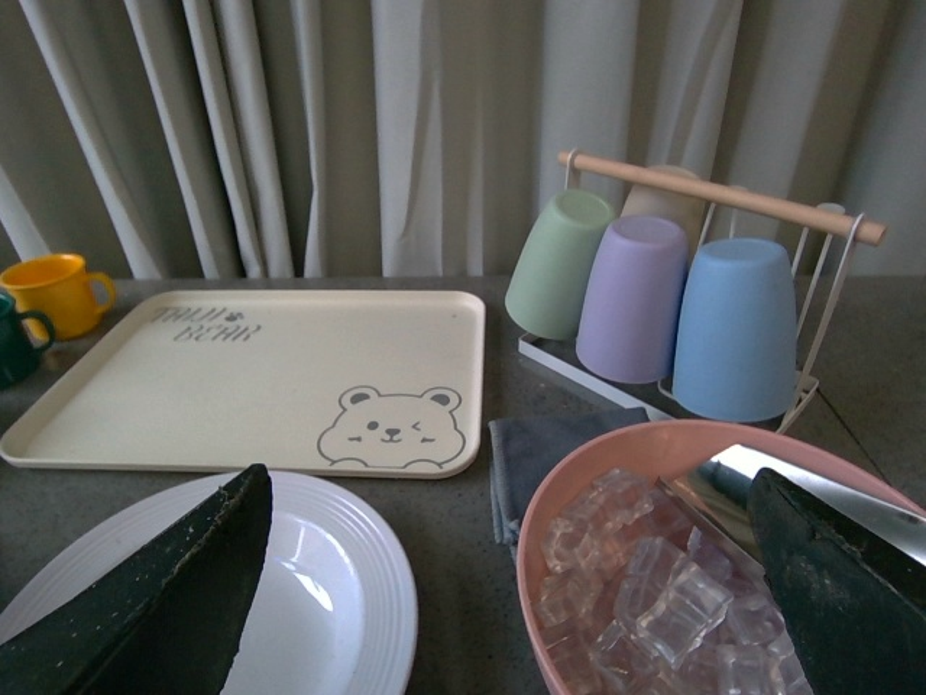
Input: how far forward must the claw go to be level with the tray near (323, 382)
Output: 0.36m
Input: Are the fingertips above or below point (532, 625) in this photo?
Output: above
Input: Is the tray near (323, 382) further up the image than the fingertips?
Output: yes
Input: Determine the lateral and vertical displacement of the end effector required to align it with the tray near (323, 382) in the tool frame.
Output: 0.13m to the left, 0.21m down
